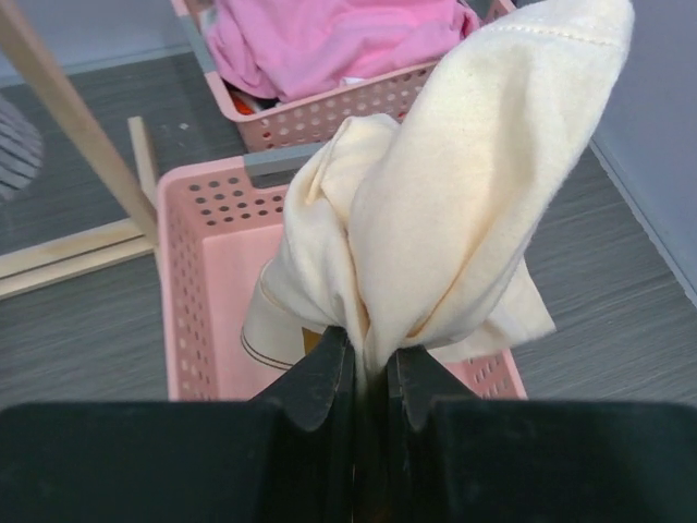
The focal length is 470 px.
Depth of the pink cloth at (339, 44) from the viewer? Reply in plain English.
Answer:
It's roughly 16.2in from the lens.
For this image, is the camera closer to the surface at (9, 493) or not, when compared with the cream underwear at (447, 196)?
Answer:
yes
Quick one: depth of the surface at (69, 61)? Reply in plain English.
Answer:
That's 21.2in.
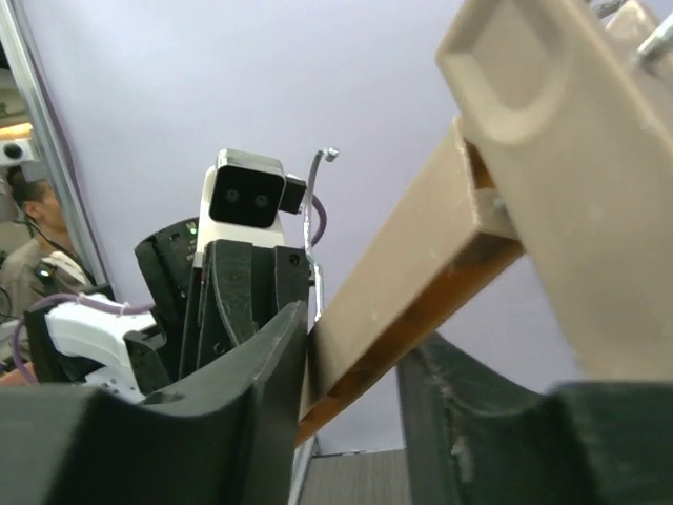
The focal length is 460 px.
Depth of the surface at (466, 147) from the viewer? Reply in plain English.
Answer:
It's roughly 2.6in from the lens.
For this image, is the camera closer to the bar at (410, 284) or not, when compared with the surface at (41, 103)?
Answer:
yes
Quick one: depth of the surface at (417, 256)? Reply in plain English.
Answer:
That's 3.1in.
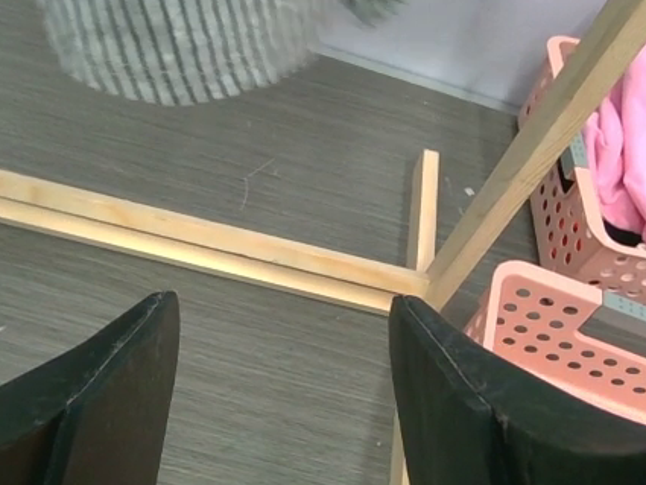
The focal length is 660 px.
Depth of the surface at (167, 278) from the viewer? Reply in plain English.
Answer:
It's roughly 16.3in from the lens.
For this image, is the camera closer to the surface at (499, 297) or not, when compared with the surface at (400, 25)?
Answer:
yes
Quick one: depth of the surface at (450, 23)? Reply in plain English.
Answer:
That's 22.2in.
